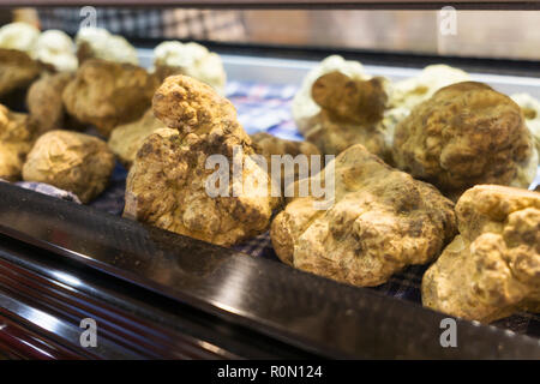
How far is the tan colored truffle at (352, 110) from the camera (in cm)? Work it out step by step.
Endpoints: (336, 71), (336, 155)
Physical size ~ 4.7 cm
Size in the image = 155 - 71 = 84 px
Focal length ~ 660 px
Distance = focal length * physical size / size in the image = 660 * 4.7 / 84 = 36.9 cm
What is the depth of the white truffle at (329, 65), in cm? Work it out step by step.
Endpoints: (294, 122), (362, 64)
Physical size ~ 5.8 cm
Size in the image = sqrt((362 - 294)**2 + (122 - 64)**2) = 89 px
Distance = focal length * physical size / size in the image = 660 * 5.8 / 89 = 43.0 cm
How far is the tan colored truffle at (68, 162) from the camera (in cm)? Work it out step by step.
Endpoints: (31, 147), (110, 177)
Physical size ~ 4.8 cm
Size in the image = sqrt((110 - 31)**2 + (177 - 147)**2) = 85 px
Distance = focal length * physical size / size in the image = 660 * 4.8 / 85 = 37.3 cm
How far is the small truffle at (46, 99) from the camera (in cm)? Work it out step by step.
Endpoints: (51, 73), (39, 134)
Physical size ~ 4.1 cm
Size in the image = sqrt((51 - 39)**2 + (134 - 73)**2) = 62 px
Distance = focal length * physical size / size in the image = 660 * 4.1 / 62 = 43.6 cm
